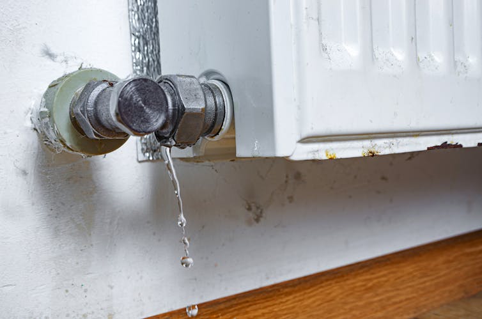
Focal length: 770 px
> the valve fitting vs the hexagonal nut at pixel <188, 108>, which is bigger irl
The valve fitting.
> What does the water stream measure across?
4 mm.
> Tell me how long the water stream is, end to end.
77 mm.
